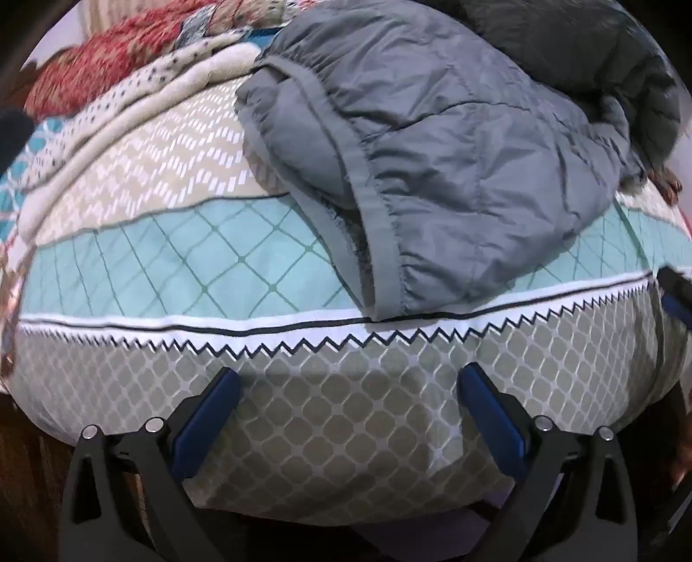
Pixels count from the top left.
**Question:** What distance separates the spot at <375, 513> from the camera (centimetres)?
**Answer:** 6.5 centimetres

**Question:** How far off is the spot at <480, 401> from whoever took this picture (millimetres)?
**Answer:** 71 millimetres

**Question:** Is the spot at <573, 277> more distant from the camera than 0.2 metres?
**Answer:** no

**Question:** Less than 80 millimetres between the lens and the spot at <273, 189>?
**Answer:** no

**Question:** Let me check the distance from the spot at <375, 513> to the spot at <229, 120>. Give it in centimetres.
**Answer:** 22.1 centimetres

